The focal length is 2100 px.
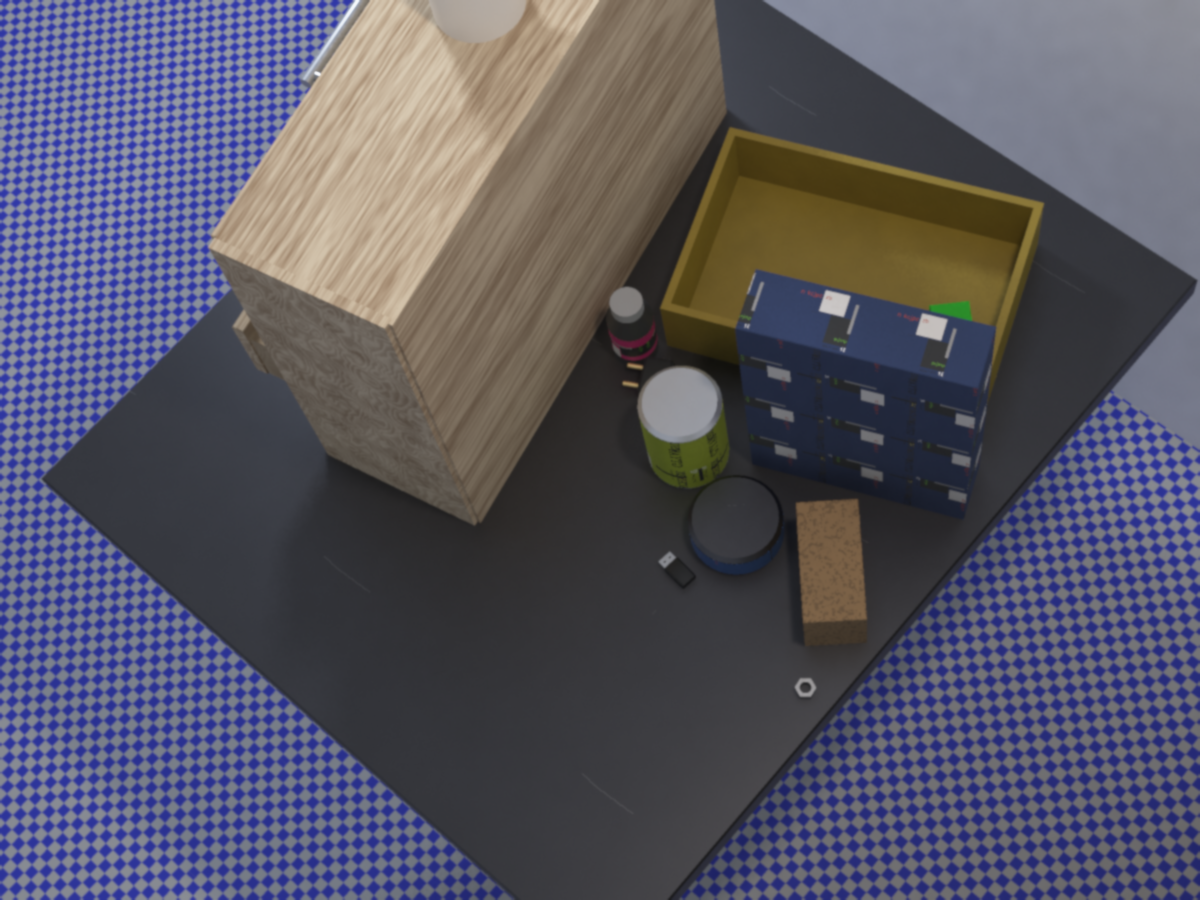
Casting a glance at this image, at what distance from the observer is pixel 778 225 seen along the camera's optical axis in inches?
79.08

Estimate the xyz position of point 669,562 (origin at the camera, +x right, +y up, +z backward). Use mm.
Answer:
(62, -101, -1878)

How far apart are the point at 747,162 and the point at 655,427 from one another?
1.084 ft

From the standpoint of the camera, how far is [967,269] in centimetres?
196.6

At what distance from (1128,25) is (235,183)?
139.6cm

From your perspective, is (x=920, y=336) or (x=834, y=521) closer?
(x=920, y=336)

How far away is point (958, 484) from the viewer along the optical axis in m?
1.801

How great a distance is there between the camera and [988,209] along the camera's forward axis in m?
1.932

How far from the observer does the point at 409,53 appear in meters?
1.662

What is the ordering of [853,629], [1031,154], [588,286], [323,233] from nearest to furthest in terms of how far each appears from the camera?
[323,233]
[853,629]
[588,286]
[1031,154]

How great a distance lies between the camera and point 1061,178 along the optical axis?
2.387 metres

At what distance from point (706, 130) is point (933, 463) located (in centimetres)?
45.0

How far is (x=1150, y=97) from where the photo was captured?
213.5cm

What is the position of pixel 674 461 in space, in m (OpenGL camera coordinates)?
(0.066, -0.010, -1.855)

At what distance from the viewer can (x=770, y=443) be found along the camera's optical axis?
185.5 centimetres

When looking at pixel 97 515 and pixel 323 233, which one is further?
pixel 97 515

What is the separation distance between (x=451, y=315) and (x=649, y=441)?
0.877ft
